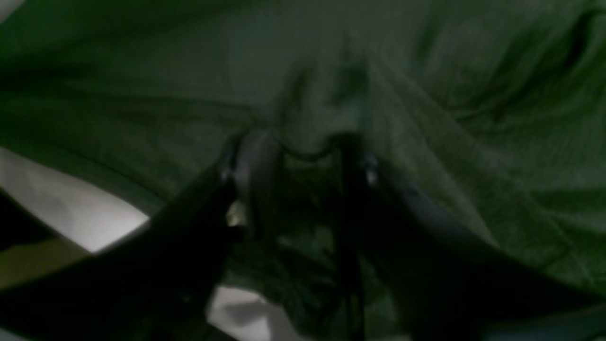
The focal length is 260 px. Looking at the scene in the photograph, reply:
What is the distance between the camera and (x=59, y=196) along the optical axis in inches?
9.69

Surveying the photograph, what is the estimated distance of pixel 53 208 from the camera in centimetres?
24.7

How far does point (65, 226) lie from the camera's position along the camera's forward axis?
9.60 inches

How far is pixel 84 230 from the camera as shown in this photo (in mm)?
244

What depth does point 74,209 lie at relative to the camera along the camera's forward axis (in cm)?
24.5
